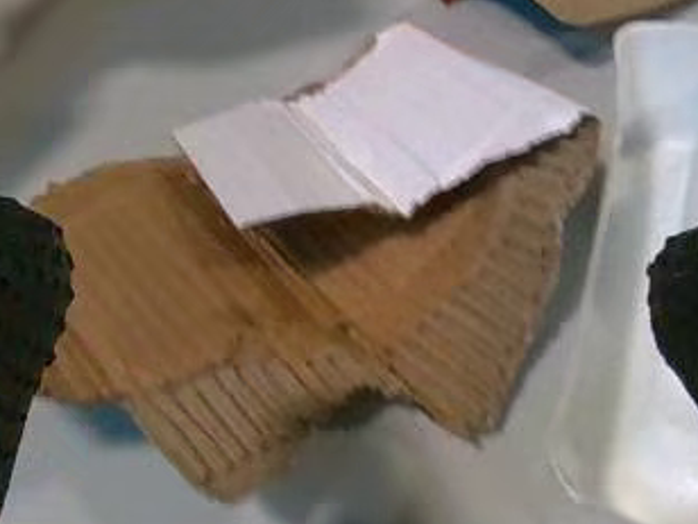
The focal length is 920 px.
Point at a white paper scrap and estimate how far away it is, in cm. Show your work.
Position in the image: (420, 114)
Edge pixels: (224, 206), (506, 71)
Size in pixels = √((506 − 224)² + (206 − 71)²) = 313 px
Real size ≈ 6.2 cm
Distance = focal length × real size ÷ size in pixels = 920 × 6.2 ÷ 313 = 18.2 cm
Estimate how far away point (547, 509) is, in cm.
14.3
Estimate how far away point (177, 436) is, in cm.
15.0
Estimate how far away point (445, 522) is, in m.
0.14
